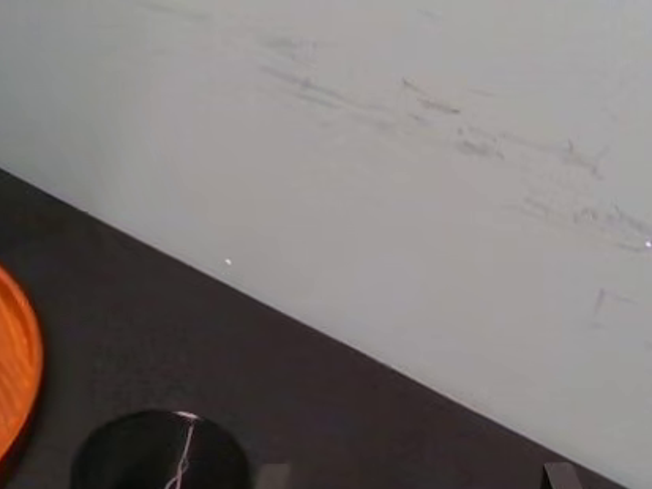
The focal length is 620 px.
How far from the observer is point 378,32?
39.5 cm

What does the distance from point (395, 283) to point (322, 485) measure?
159 millimetres

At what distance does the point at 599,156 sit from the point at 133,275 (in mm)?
327

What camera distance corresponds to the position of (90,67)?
492 millimetres

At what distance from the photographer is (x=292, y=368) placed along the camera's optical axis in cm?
41.7

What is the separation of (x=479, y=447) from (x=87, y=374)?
0.799ft

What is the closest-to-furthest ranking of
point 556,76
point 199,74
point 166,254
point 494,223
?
point 556,76, point 494,223, point 199,74, point 166,254

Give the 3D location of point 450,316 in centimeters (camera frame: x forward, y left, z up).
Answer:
(42.9, -8.8, -5.1)

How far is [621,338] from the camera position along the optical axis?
384 mm

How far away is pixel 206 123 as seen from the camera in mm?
465

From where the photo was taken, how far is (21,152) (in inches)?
21.44

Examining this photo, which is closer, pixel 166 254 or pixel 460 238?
pixel 460 238

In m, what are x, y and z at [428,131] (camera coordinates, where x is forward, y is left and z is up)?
(0.399, -0.066, 0.072)

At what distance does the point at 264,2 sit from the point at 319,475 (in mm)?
298

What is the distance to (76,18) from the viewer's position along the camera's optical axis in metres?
0.485

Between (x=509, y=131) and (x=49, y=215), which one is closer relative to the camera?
(x=509, y=131)

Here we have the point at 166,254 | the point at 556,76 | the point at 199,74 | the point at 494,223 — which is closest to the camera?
the point at 556,76

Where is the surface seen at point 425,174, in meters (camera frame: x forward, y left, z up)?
(0.408, -0.066, 0.046)

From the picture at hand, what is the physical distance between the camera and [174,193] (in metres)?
0.494

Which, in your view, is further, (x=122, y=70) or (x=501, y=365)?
(x=122, y=70)

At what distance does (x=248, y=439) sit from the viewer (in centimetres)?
34.5

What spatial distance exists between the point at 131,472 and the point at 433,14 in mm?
299

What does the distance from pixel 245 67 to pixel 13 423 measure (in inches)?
10.34
